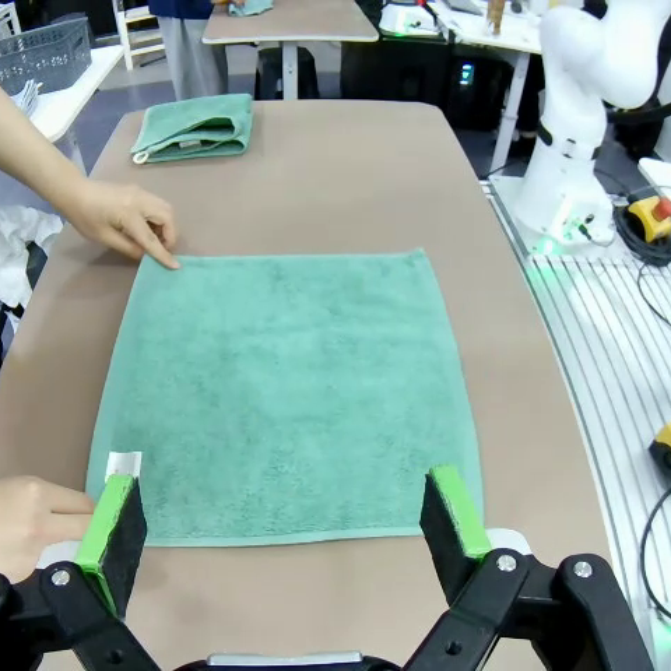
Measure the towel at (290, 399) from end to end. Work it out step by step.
Actual size: about 35.2 cm
Edge pixels: (100, 404), (466, 395)
Size in the image = sqrt((466 - 100)^2 + (404 - 395)^2) = 366 px
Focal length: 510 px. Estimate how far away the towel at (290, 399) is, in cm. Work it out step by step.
Depth = focal length * actual size / size in the image = 510 * 35.2 / 366 = 49.0 cm
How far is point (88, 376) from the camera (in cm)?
49.1
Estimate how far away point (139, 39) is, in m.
3.297
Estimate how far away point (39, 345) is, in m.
0.519
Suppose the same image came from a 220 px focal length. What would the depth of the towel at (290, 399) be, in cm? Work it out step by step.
Depth = focal length * actual size / size in the image = 220 * 35.2 / 366 = 21.2 cm
